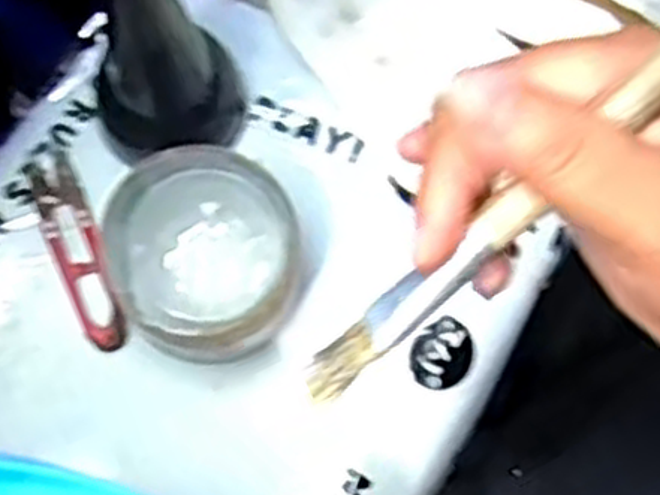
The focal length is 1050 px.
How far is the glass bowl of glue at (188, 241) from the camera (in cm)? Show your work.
Edge pixels: (200, 145), (200, 363)
Real size ≈ 9.5 cm
Size in the image = 363 − 145 = 218 px
Depth = focal length × real size / size in the image = 1050 × 9.5 / 218 = 45.8 cm
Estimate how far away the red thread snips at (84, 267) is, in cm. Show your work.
Edge pixels: (36, 161), (112, 352)
Real size ≈ 9.3 cm
Size in the image = √((112 − 36)² + (352 − 161)²) = 206 px
Depth = focal length × real size / size in the image = 1050 × 9.3 / 206 = 47.4 cm
